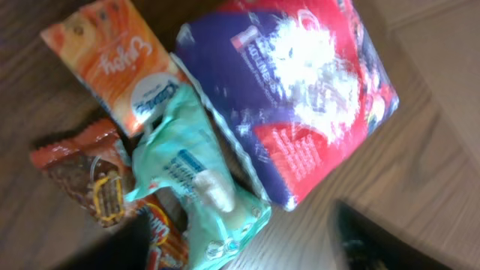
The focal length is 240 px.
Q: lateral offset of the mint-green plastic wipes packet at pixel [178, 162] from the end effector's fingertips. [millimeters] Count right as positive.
-37
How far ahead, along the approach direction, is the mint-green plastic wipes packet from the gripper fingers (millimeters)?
58
